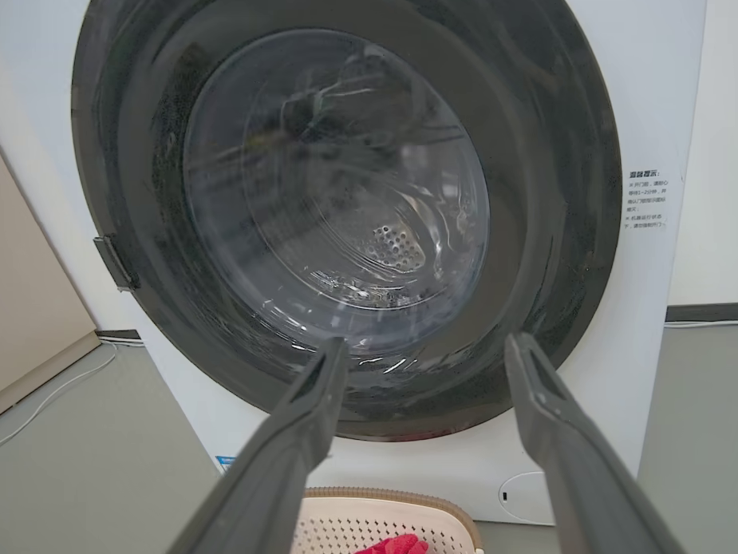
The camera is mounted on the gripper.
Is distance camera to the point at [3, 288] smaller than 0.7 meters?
No.
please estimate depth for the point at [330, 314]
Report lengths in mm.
453 millimeters.
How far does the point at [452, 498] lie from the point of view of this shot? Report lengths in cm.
It's about 51 centimeters away.
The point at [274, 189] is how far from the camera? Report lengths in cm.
The camera is 43 centimeters from the point at [274, 189].
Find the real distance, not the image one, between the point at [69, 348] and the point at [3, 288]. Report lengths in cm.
I get 26 centimeters.
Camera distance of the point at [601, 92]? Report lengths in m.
0.25 meters.
